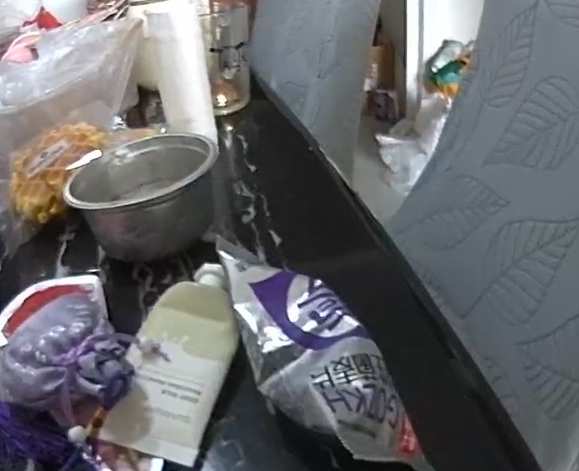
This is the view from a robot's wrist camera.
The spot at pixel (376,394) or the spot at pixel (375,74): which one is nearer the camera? The spot at pixel (376,394)
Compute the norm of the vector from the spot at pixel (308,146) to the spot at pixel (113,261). 7.8 in
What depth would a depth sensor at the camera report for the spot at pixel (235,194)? 14.9 in
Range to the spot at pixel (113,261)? 12.6 in
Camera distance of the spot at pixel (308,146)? 17.3 in
